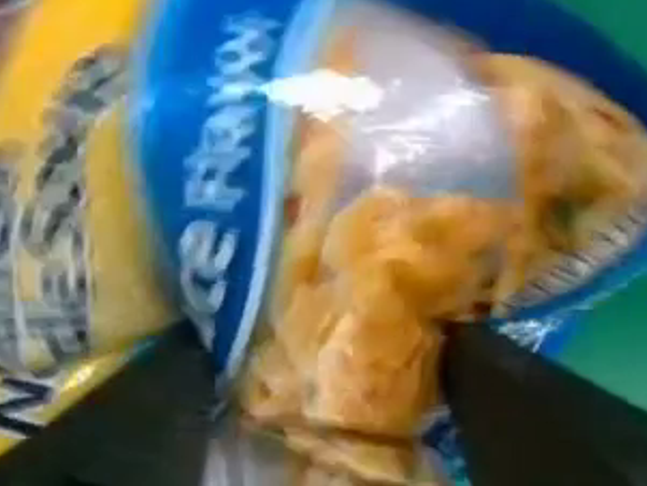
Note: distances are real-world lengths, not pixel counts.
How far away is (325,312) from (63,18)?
5.5cm

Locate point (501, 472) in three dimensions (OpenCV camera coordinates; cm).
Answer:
(2.2, 2.8, 8.9)

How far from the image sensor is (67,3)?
97 millimetres

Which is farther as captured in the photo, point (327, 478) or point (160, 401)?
point (327, 478)

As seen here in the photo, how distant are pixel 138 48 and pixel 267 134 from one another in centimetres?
2.2

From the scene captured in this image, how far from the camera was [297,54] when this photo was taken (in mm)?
94

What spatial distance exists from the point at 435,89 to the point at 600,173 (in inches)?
1.01

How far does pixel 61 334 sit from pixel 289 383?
0.111 ft

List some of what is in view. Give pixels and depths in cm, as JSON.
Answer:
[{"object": "blue-and-yellow packet", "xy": [306, 222], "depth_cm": 9.6}]

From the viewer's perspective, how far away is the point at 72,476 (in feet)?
0.20

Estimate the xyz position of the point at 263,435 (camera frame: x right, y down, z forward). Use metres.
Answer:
(-0.009, 0.027, 0.099)

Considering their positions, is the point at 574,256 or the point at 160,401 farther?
the point at 574,256

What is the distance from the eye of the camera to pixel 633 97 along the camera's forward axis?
0.11m

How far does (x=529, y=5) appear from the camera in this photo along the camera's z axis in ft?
0.35

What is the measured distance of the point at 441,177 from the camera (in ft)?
0.31

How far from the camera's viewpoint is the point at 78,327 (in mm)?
99

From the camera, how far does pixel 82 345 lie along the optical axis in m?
0.10
